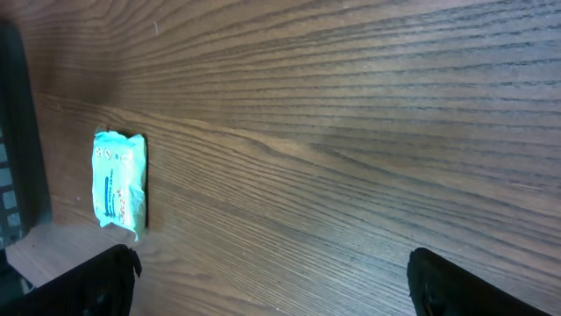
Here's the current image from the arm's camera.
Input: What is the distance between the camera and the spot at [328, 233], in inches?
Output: About 8.7 in
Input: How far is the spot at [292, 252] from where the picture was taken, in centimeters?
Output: About 24.3 cm
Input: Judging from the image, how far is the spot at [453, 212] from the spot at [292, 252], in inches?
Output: About 5.0 in
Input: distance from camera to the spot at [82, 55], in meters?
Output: About 0.344 m
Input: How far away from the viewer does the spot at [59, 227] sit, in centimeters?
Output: About 48.4 cm
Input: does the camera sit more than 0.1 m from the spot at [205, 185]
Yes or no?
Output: Yes
